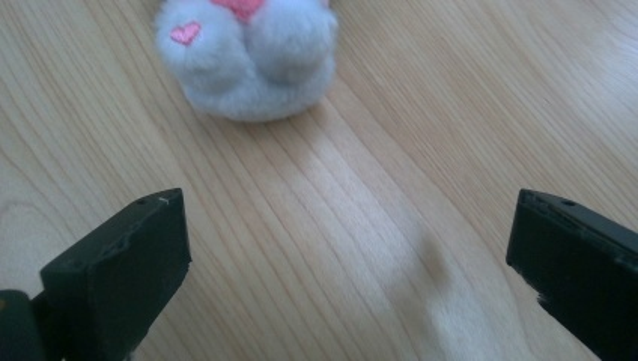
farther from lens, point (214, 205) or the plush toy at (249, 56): Point (214, 205).
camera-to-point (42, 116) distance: 130 mm.
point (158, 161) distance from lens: 127 mm.
